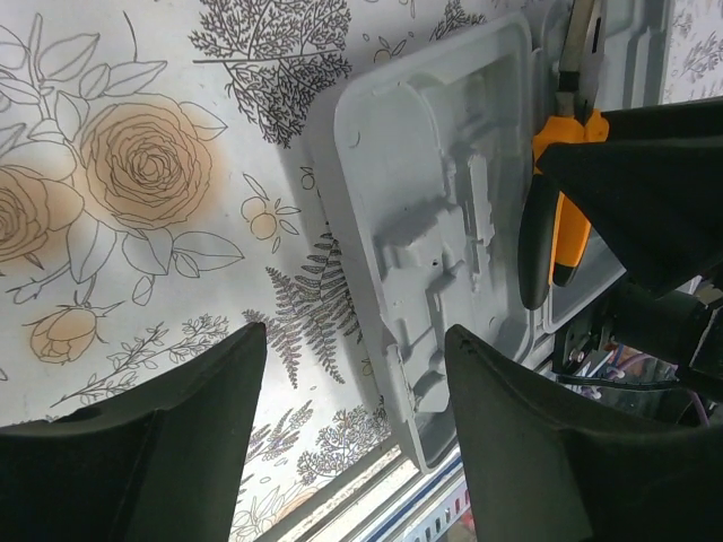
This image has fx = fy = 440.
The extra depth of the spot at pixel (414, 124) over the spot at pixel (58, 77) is 0.073m.
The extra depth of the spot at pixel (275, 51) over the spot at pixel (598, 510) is 0.087m.
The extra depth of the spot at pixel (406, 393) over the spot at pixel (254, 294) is 0.041m.
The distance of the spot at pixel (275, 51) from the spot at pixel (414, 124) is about 0.066m.
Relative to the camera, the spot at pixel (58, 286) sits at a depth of 0.127m.
